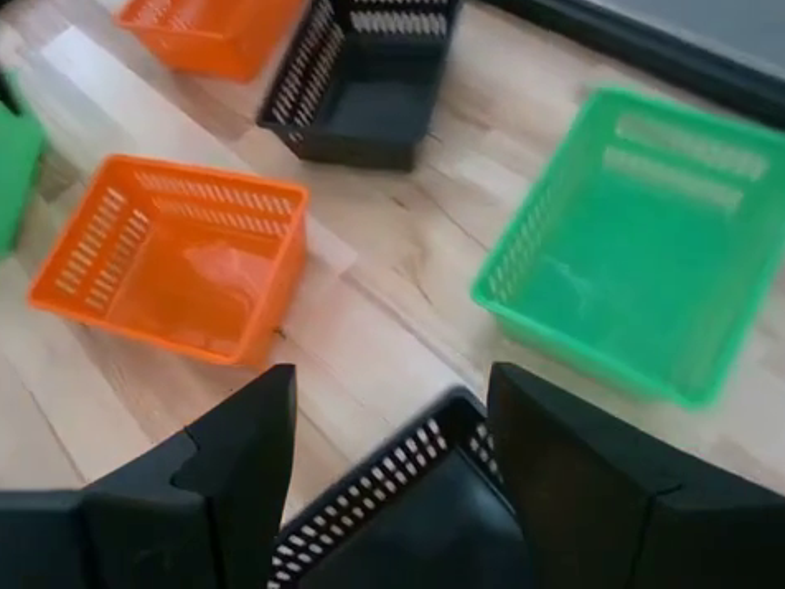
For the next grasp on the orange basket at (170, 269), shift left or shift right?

left

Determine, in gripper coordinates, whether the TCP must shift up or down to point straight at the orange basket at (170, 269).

down

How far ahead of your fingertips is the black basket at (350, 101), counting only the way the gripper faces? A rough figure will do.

0.34 metres

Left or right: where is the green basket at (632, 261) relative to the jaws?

right

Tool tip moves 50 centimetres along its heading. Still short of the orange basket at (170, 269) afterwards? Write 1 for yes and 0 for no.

0

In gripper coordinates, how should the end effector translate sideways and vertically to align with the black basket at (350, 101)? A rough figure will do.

left 0.01 metres / up 0.05 metres

